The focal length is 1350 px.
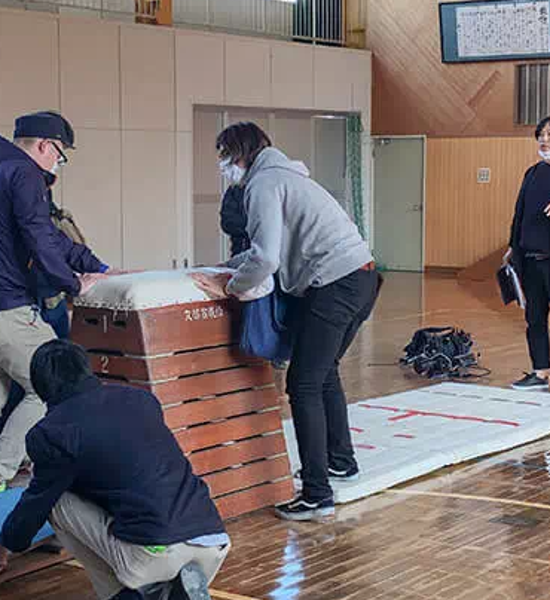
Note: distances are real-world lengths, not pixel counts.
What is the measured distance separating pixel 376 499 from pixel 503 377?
3597mm

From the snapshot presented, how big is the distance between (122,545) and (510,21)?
14.6 metres

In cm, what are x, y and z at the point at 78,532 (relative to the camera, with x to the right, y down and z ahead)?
(-59, 70, 403)

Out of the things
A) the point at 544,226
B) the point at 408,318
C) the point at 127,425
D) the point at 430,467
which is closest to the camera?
the point at 127,425

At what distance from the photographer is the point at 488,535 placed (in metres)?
5.24

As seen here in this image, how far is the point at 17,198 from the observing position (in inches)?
208

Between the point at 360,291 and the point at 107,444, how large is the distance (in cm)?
179

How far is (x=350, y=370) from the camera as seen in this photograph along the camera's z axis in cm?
946

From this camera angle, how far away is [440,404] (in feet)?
25.6

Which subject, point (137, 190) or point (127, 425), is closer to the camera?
point (127, 425)

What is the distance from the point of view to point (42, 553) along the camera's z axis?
4.86 meters

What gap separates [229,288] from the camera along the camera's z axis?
5.40m

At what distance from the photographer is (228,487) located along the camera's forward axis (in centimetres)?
551

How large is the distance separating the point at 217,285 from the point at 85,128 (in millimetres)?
9600

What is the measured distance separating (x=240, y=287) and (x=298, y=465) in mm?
1287

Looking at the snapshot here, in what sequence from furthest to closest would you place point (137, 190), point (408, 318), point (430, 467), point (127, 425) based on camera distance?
point (137, 190) > point (408, 318) > point (430, 467) > point (127, 425)

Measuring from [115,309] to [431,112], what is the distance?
13886mm

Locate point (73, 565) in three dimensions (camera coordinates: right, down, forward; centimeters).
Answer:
(-73, 96, 487)

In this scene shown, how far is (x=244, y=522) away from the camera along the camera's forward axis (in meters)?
5.46

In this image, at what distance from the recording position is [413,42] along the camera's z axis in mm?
18580

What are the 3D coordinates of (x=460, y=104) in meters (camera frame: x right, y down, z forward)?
(2.51, -2.65, 18.31)

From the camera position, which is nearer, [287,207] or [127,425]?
[127,425]

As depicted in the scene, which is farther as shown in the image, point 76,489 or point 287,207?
point 287,207
